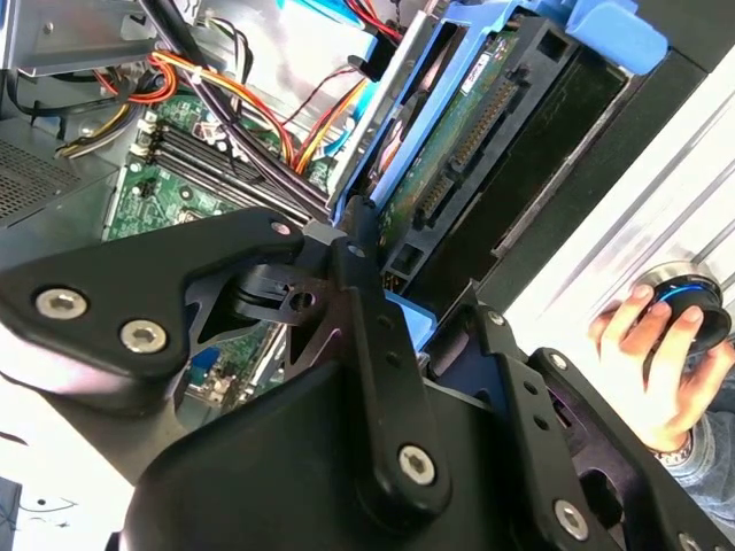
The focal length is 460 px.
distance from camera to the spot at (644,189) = 363 millimeters
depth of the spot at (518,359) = 111 millimeters
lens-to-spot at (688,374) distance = 391 millimeters
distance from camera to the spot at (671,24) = 160 millimeters
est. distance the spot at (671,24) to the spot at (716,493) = 545 millimeters
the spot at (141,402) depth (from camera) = 66 millimeters
